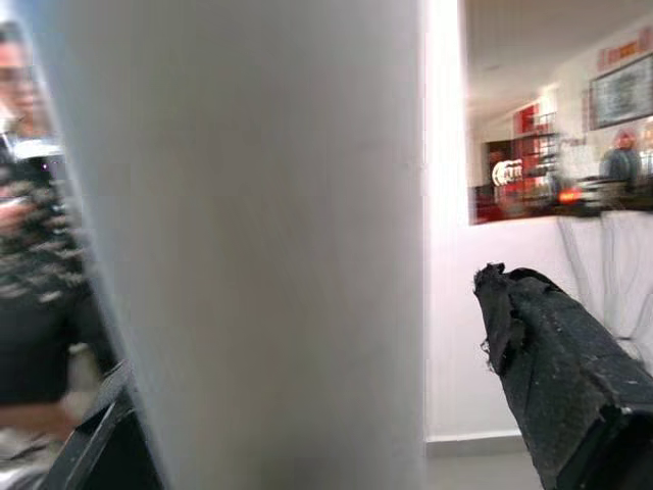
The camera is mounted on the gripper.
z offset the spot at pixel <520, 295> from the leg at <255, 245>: 35 millimeters
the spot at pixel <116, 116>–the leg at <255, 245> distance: 20 millimeters
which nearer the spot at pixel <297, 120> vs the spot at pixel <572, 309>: the spot at pixel <297, 120>
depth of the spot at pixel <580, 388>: 63 millimeters
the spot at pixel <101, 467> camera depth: 64 millimeters
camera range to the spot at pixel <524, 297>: 82 millimeters
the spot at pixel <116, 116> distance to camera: 44 millimeters
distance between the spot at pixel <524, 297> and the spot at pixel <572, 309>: 9 millimeters
